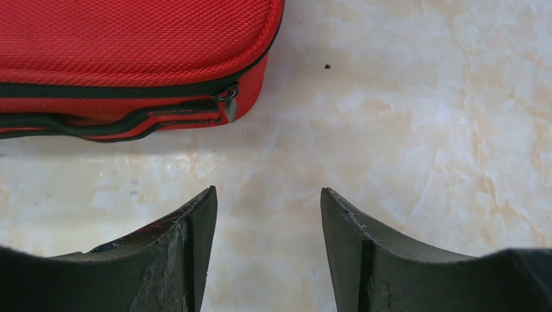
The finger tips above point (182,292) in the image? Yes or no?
Yes.
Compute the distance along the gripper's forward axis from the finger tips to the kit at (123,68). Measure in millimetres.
Something like 14 mm.
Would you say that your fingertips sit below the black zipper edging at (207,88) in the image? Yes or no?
Yes.
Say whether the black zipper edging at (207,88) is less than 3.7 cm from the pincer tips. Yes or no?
No.
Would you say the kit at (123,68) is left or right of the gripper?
Left.
